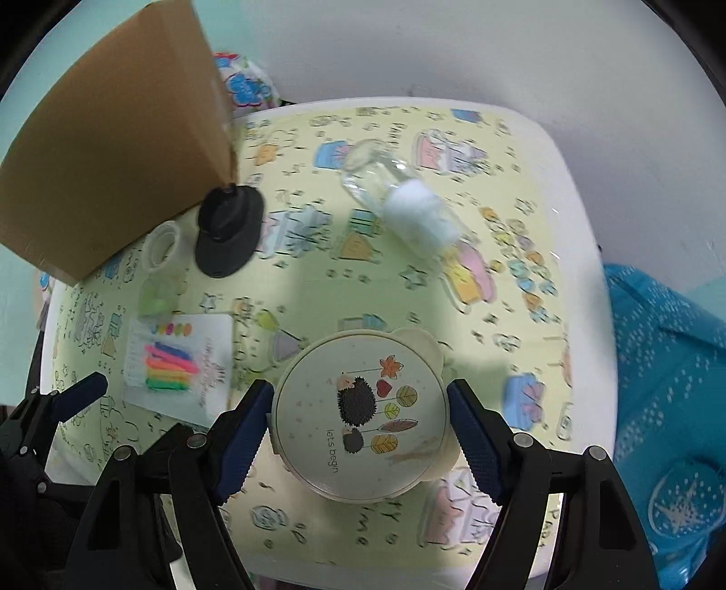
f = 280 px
What depth does the camera see pixel x=553, y=407 at in meters?
0.121 m.
Roughly how far is pixel x=518, y=327 from pixel x=311, y=523 in the actual scene in meters?
0.157 m.
Which is the more faraway one, pixel x=470, y=187 or pixel x=292, y=534?
Pixel x=470, y=187.
Give the depth of pixel x=171, y=150 relative to the camera. Measure in meters.
0.132 m.
What distance separates pixel x=171, y=150 from pixel x=553, y=407 in meters?
0.282 m.
In this image, which is closer: pixel x=518, y=327 or pixel x=448, y=482?
Pixel x=448, y=482.
How far does pixel x=311, y=523 lie from the point of view of this shot in meters?
0.115 m.
